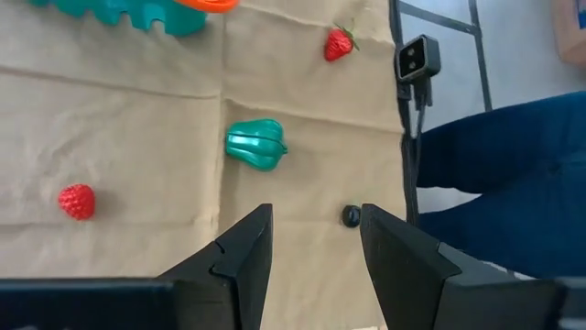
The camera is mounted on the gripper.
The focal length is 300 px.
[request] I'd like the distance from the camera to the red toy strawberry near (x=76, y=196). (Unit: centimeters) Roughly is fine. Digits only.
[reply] 22
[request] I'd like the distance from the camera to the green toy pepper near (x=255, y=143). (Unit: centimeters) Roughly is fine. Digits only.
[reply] 27
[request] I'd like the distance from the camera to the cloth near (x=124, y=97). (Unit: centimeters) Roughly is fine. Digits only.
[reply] 26
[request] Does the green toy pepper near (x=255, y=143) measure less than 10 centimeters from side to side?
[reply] Yes
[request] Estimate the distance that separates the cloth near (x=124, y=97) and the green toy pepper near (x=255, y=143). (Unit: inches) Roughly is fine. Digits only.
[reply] 5
